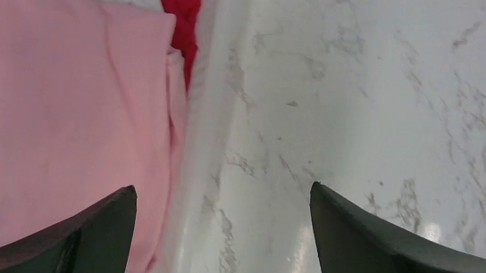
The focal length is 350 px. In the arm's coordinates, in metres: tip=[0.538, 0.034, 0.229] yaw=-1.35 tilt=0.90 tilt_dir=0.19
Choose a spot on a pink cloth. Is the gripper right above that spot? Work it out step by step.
Pink cloth: pixel (61, 87)
Going straight down, the gripper lands at: (215, 172)
Error right in the picture ≈ -0.124 m
Error up in the picture ≈ 0.071 m
Picture right, in the arm's axes = (cos(yaw), sin(yaw)) = (cos(-1.35), sin(-1.35)) = (0.219, -0.976)
Picture up, in the arm's axes = (-sin(yaw), cos(yaw)) = (0.976, 0.219)
Move = error right × picture right + error up × picture up = -0.124 × (0.219, -0.976) + 0.071 × (0.976, 0.219) = (0.042, 0.137) m
Target = tip + move = (0.538, 0.034) + (0.042, 0.137) = (0.580, 0.171) m
Distance to move = √(0.042² + 0.137²) = 0.143 m
Lined up (within 0.02 m)? 0.143 ≥ 0.02, so no
